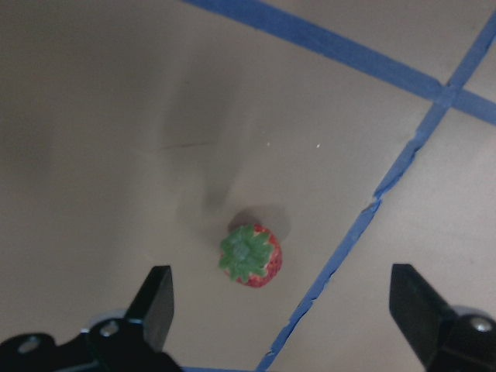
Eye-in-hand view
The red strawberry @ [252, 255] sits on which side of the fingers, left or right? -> Left, judging by the image.
